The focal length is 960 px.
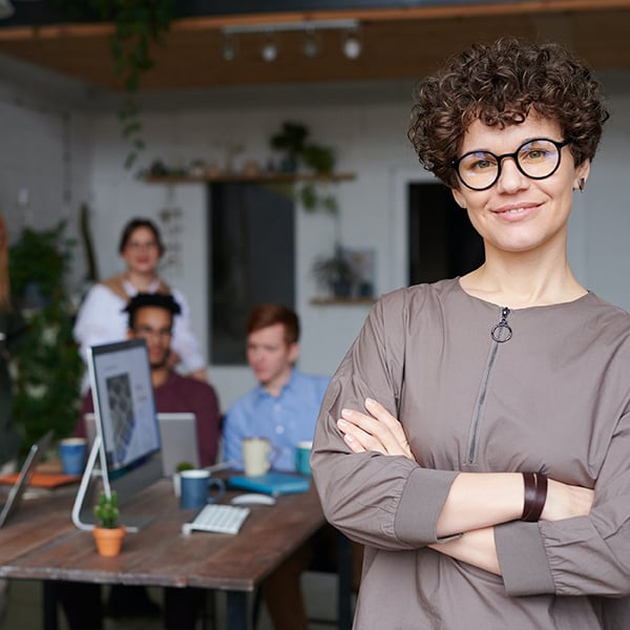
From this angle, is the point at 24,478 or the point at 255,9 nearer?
the point at 24,478

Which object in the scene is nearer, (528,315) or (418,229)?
(528,315)

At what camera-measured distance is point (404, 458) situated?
1.35 metres

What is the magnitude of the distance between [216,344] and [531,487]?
250 inches

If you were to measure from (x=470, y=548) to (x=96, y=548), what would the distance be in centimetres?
131

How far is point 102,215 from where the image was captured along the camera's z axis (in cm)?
765

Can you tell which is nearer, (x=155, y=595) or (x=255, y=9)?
(x=155, y=595)

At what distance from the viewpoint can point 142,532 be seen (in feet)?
8.21

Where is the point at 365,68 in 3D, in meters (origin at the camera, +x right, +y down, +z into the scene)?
(0.35, -1.70, 6.64)

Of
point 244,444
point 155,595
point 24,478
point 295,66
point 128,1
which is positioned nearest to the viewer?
point 24,478

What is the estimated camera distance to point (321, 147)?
282 inches

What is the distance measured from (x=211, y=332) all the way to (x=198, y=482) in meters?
4.78

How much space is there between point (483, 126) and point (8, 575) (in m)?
1.51

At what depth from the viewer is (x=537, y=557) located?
1259 mm

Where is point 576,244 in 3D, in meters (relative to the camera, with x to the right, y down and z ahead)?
(1.87, -0.51, 6.88)

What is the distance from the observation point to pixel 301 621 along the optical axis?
318 cm

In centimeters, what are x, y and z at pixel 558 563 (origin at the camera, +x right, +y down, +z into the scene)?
(32, 32, 125)

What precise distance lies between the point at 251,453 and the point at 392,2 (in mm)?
2877

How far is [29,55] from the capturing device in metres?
6.23

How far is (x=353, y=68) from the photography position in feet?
21.7

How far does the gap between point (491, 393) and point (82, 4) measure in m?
4.63

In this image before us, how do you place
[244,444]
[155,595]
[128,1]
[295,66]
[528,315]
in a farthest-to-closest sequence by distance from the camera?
[295,66] > [128,1] > [155,595] > [244,444] > [528,315]

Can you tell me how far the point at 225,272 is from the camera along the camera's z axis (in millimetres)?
7523
